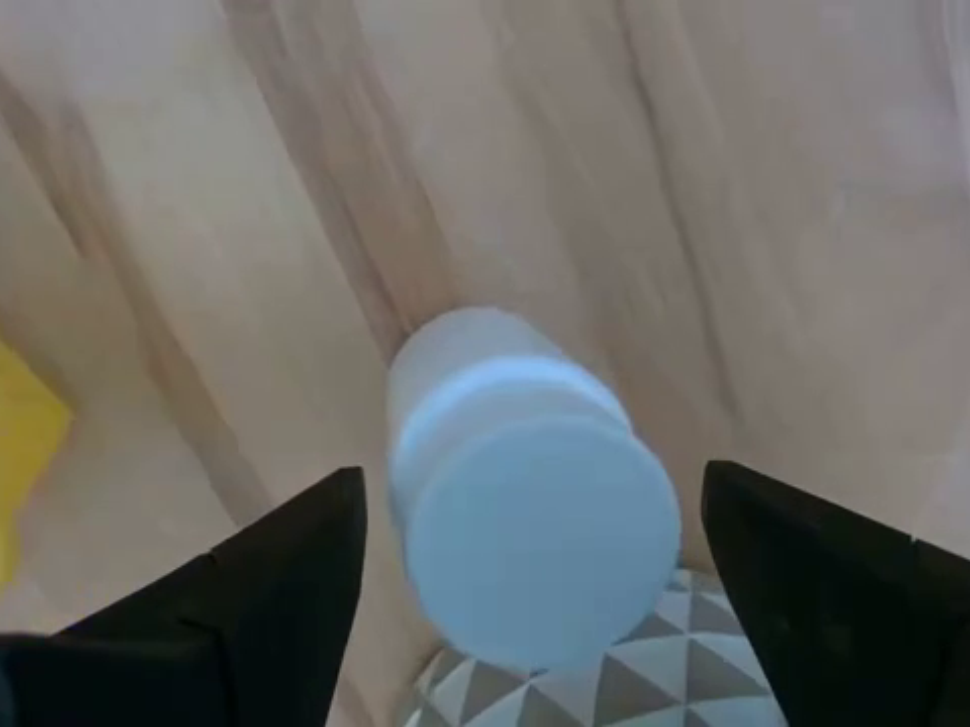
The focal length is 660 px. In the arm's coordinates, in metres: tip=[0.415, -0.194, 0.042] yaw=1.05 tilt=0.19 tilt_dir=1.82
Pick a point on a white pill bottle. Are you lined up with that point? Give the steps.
White pill bottle: at (524, 485)
Going straight down, the gripper lands at: (530, 484)
Error right in the image ≈ -0.008 m
Error up in the image ≈ 0.013 m
Image right, in the arm's axes = (cos(yaw), sin(yaw)) = (cos(1.05), sin(1.05)) = (0.498, 0.867)
Image up, in the arm's axes = (-sin(yaw), cos(yaw)) = (-0.867, 0.498)
Move = error right × image right + error up × image up = -0.008 × (0.498, 0.867) + 0.013 × (-0.867, 0.498) = (-0.015, 0.000) m
Goal = tip + move = (0.415, -0.194) + (-0.015, 0.000) = (0.400, -0.194) m
Distance to move = √((-0.015)² + 0.000²) = 0.015 m
Lined up (within 0.02 m)? 0.015 < 0.02, so yes
